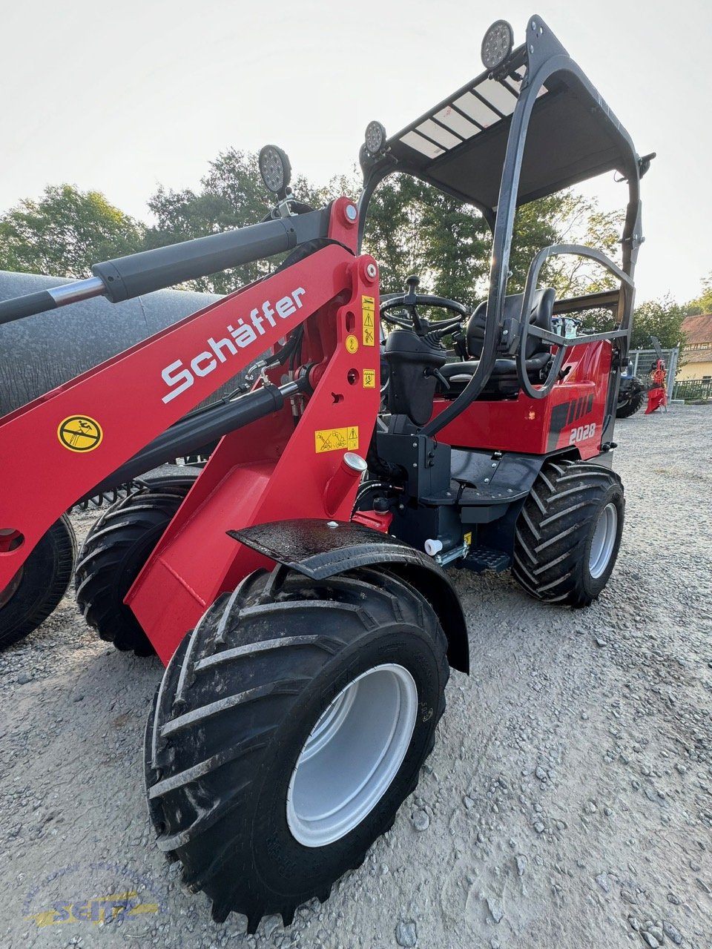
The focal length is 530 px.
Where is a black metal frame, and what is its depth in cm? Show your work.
Position in the image: (501, 224)
Opposite edges: (529, 395), (535, 16)
Size in pixels = √((535 − 529)² + (395 − 16)²) = 379 px
Actual size ≈ 123.9 cm
Depth = focal length × actual size / size in pixels = 530 × 123.9 / 379 = 173.3 cm
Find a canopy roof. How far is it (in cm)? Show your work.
Position in the image: (484, 136)
Opposite edges: (389, 149), (623, 128)
Size in pixels = √((623 − 389)² + (149 − 128)²) = 235 px
Actual size ≈ 93.9 cm
Depth = focal length × actual size / size in pixels = 530 × 93.9 / 235 = 211.8 cm
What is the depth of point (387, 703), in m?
1.251
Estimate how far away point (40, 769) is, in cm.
144.7
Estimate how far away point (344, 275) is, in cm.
145.1
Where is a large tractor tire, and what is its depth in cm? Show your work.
Position in the image: (291, 735)
Opposite edges: (205, 891), (382, 572)
Size in pixels = √((382 − 205)² + (891 − 572)²) = 365 px
Actual size ≈ 70.5 cm
Depth = focal length × actual size / size in pixels = 530 × 70.5 / 365 = 102.4 cm
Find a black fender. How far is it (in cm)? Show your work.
Position in the image: (356, 552)
Opposite edges: (227, 531), (463, 613)
Size in pixels = √((463 − 227)² + (613 − 531)²) = 250 px
Actual size ≈ 56.7 cm
Depth = focal length × actual size / size in pixels = 530 × 56.7 / 250 = 120.2 cm
